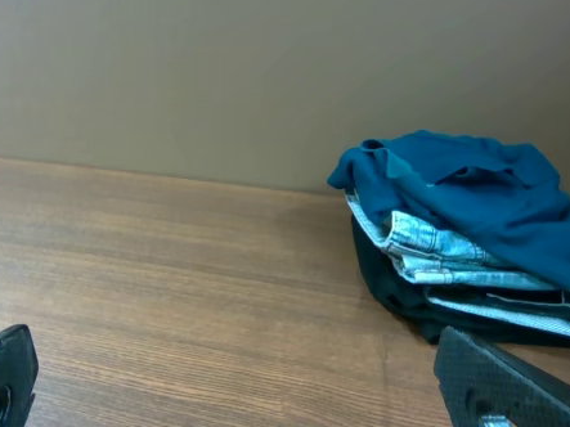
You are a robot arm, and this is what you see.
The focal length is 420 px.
- lateral correction for the cloth near (x=476, y=184): right
- the cloth near (x=476, y=184) forward separation from the fingertips along the approach axis (inches): 12.5
